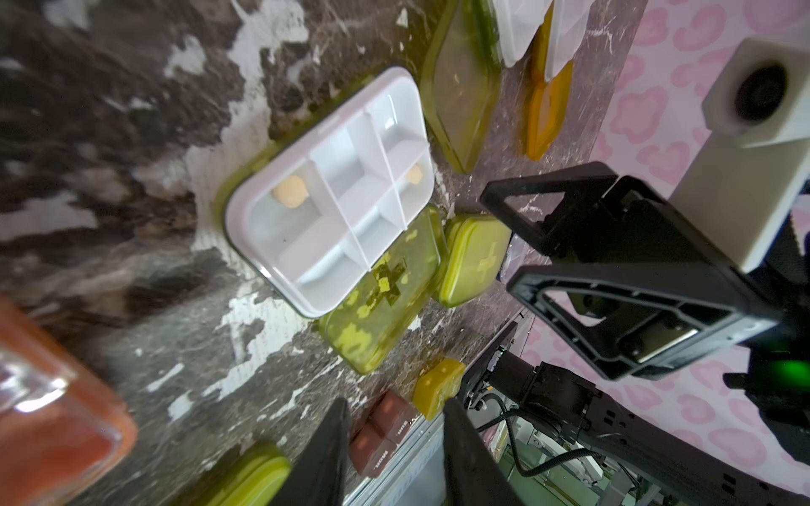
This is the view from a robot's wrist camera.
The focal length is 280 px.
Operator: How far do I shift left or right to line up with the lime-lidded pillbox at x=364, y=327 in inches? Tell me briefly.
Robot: Just about 0.8 in left.
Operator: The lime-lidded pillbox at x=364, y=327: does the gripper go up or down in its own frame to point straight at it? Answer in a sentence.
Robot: You'd move down.
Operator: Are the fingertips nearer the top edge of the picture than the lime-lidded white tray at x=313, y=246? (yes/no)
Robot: No.
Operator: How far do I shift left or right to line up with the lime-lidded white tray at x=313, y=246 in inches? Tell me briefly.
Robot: Just about 1.2 in left.
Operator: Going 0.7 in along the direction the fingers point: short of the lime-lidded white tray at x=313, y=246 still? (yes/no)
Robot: Yes.
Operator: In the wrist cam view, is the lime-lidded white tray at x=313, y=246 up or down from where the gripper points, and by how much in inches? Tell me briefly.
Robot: 1.6 in up in the tool frame.
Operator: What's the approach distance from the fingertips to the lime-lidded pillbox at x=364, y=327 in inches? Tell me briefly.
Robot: Still 3.1 in.
